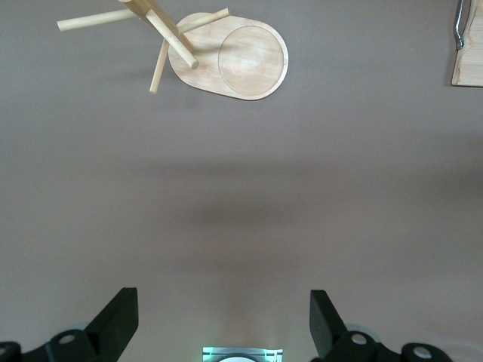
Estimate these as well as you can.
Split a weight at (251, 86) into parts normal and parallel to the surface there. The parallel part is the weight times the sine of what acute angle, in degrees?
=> 2
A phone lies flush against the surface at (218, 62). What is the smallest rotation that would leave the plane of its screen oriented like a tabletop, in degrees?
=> 2
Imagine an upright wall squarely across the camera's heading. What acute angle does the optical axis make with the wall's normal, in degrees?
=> 75
